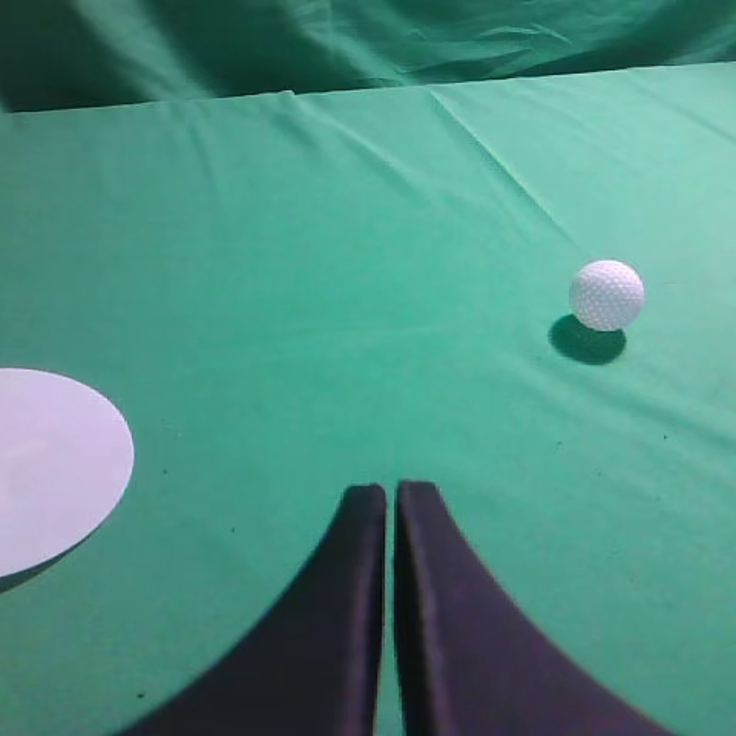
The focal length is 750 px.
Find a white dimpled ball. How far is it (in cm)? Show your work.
Pixel: (607, 287)
Edge pixels: (571, 295), (644, 295)
Size in pixels = 644 − 571 = 73 px
Physical size ≈ 3.8 cm
Depth = focal length × physical size ÷ size in pixels = 750 × 3.8 ÷ 73 = 39.0 cm
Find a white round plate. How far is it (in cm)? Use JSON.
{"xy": [11, 459], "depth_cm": 32.8}
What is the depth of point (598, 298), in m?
0.41
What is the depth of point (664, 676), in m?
0.27
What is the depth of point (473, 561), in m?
0.09
